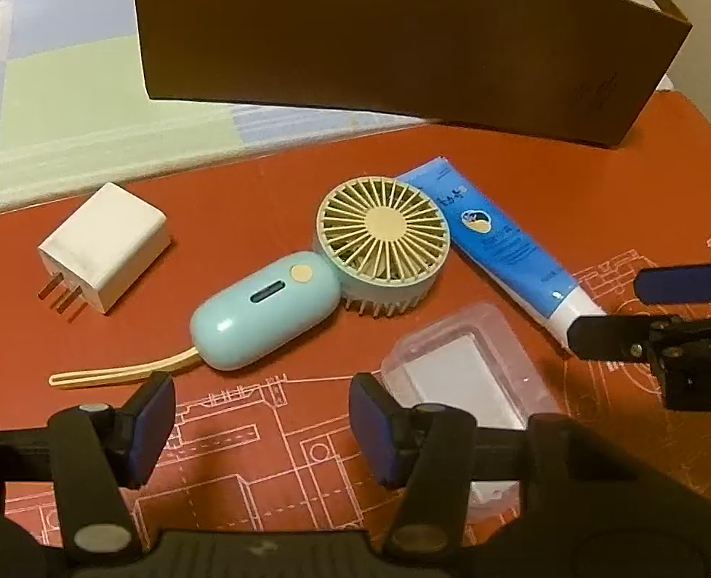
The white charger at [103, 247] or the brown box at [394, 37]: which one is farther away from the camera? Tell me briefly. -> The brown box.
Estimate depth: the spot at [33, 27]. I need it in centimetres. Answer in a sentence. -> It's roughly 32.2 cm from the lens.
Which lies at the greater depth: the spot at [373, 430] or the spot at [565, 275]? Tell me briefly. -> The spot at [565, 275].
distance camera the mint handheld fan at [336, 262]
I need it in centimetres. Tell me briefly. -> 23.5 cm, roughly.
